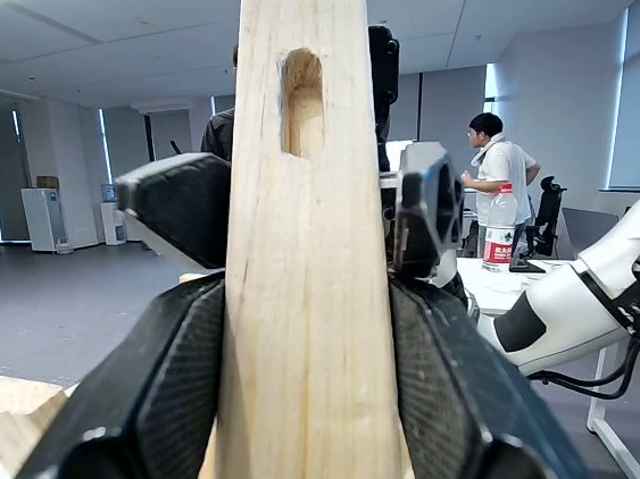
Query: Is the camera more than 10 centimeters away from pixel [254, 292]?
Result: no
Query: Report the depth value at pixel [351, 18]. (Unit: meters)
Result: 0.102 meters from the camera.
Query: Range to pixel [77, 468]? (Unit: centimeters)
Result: Close to 5.8 centimeters.
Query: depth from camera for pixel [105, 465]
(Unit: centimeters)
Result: Looks like 5.9 centimeters.
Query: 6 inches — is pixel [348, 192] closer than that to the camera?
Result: yes
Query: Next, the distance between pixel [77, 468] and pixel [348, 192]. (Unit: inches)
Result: That's roughly 3.1 inches.
